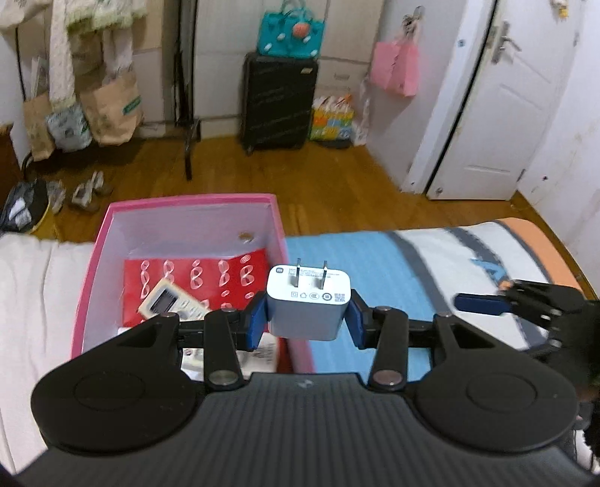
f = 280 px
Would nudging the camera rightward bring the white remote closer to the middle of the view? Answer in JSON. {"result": "no"}
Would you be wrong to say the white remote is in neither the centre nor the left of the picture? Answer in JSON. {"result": "yes"}
